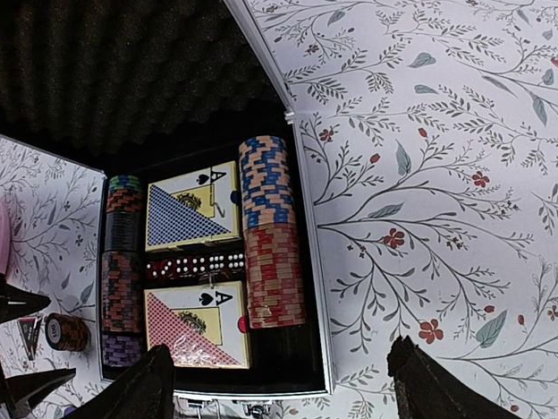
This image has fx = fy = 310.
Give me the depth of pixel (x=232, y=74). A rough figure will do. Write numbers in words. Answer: Nineteen centimetres.
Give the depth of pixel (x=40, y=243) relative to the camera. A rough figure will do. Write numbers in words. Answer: Thirty-three centimetres.
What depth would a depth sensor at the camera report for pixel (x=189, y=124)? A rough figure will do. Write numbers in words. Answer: Twenty-five centimetres.
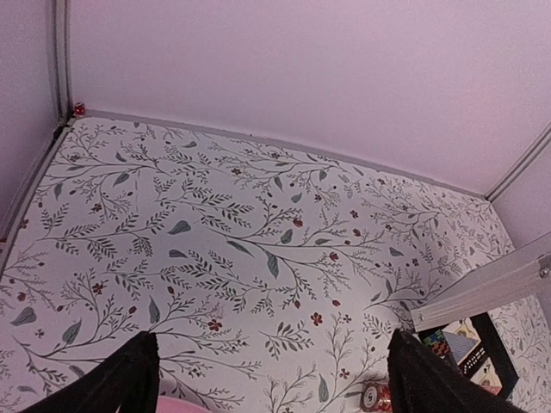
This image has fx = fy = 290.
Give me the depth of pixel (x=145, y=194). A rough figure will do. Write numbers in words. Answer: Thirty-eight centimetres.
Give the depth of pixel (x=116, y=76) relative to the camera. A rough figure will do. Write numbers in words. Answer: Forty-three centimetres.
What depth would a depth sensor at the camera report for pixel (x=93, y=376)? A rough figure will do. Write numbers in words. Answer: Six centimetres.
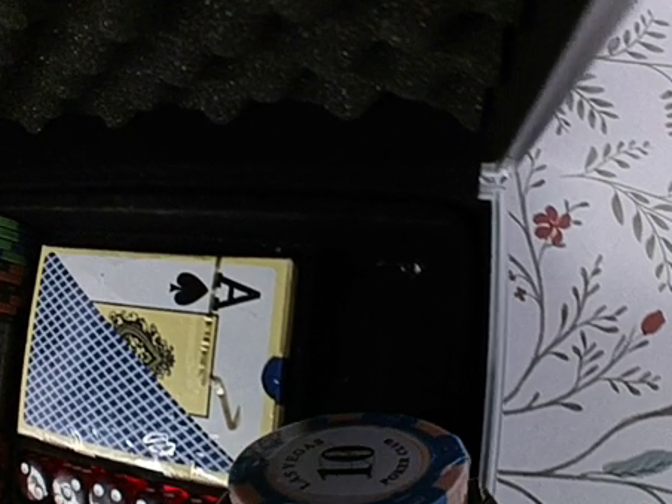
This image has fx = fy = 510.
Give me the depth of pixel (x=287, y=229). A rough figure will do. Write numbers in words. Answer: Thirteen centimetres.
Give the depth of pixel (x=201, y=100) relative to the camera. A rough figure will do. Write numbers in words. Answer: Twelve centimetres.
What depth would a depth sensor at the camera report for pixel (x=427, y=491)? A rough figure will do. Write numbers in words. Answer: Seven centimetres.
